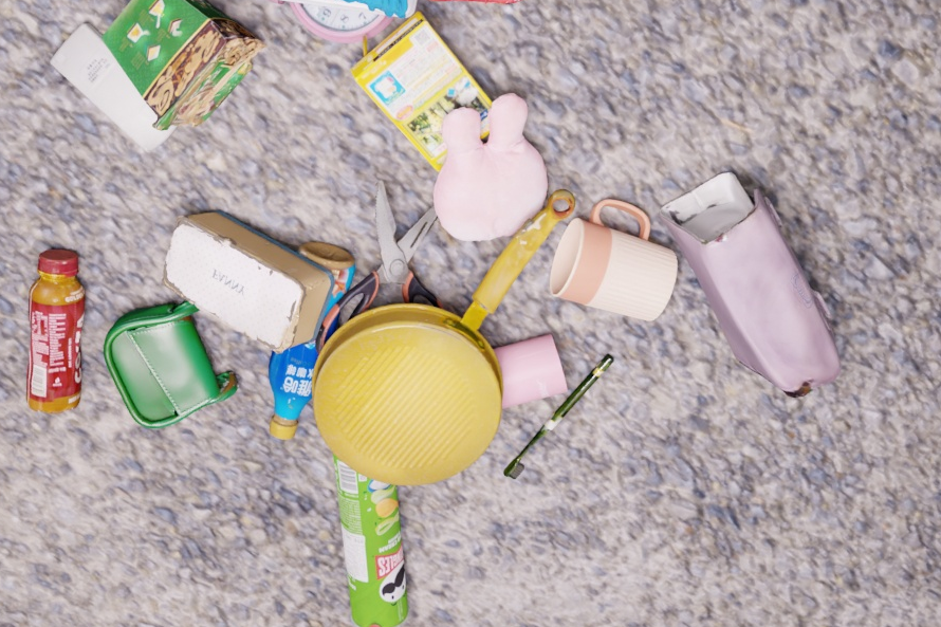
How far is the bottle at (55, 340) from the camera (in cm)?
104.3
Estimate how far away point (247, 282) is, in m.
0.950
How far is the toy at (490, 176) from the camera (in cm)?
96.4
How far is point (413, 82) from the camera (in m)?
0.929
